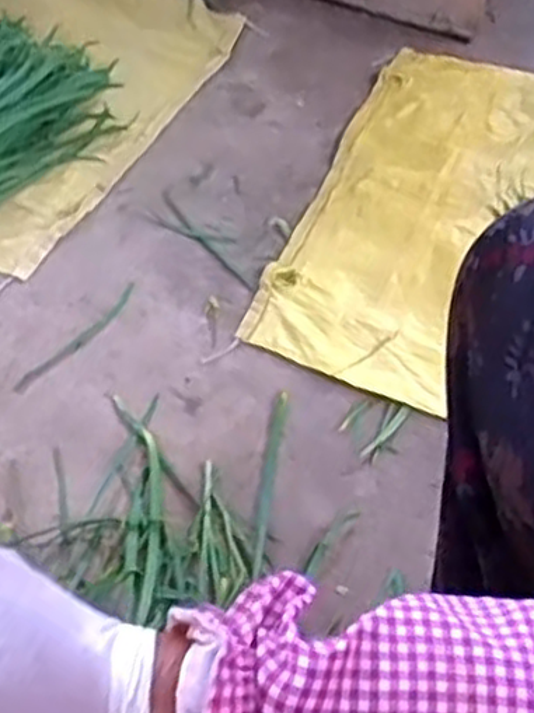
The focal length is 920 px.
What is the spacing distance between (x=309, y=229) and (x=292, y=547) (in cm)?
38.5

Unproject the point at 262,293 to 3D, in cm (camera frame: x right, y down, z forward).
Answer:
(-0.4, -6.6, 97.2)

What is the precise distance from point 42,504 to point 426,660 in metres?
0.565

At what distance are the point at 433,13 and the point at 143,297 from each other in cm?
61.6

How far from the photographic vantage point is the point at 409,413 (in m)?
0.881

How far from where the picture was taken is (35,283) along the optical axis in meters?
0.978

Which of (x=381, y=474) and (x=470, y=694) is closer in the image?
(x=470, y=694)

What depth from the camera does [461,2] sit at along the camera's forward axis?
4.067 ft

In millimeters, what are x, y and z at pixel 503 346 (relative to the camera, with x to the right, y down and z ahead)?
(106, -4, 413)

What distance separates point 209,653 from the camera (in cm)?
29.2

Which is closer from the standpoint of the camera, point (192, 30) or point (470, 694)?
point (470, 694)

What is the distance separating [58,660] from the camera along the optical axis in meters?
0.286

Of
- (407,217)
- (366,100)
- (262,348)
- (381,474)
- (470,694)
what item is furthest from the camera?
(366,100)

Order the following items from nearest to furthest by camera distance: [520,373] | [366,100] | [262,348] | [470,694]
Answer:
[470,694], [520,373], [262,348], [366,100]

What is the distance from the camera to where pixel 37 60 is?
1158 millimetres

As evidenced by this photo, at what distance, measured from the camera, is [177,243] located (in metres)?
1.025

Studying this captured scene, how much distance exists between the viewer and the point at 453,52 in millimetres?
1274

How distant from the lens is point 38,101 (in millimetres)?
1104

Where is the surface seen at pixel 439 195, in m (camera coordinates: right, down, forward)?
(0.198, -0.185, 1.059)

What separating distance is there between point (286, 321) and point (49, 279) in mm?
259

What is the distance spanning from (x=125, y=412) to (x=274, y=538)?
192 millimetres

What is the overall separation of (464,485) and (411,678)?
0.160 m

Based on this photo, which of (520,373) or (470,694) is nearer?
(470,694)
